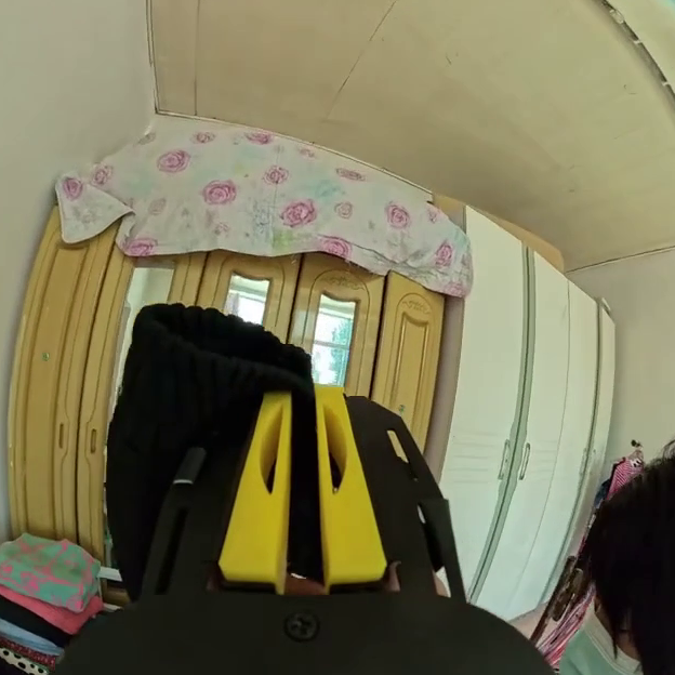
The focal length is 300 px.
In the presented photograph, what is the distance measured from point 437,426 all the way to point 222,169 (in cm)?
157.1

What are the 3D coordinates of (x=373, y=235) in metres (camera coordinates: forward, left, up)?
(1.345, -0.166, 0.461)

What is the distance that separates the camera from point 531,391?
1.698 metres

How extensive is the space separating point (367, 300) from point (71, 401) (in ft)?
4.622

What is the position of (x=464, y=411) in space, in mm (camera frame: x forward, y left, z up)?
(1476, -668, -361)

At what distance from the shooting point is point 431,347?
153.1 centimetres

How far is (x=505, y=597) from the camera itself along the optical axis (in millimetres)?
1556

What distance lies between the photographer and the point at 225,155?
3.777 feet

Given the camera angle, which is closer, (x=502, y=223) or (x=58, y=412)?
(x=58, y=412)

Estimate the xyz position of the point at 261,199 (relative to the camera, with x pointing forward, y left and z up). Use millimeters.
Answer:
(1208, 305, 592)

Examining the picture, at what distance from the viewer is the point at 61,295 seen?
95.0 cm

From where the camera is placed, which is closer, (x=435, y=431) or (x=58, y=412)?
(x=58, y=412)

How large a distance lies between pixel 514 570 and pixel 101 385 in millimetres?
2841

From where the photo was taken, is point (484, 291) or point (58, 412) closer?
point (58, 412)

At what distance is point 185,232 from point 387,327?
0.987 m

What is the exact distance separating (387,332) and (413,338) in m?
0.153

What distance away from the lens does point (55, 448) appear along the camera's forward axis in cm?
89.9

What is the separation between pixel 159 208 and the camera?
42.57 inches

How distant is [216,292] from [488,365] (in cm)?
141.9

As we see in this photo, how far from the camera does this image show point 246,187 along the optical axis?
3.892ft

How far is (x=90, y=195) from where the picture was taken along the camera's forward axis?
37.43 inches
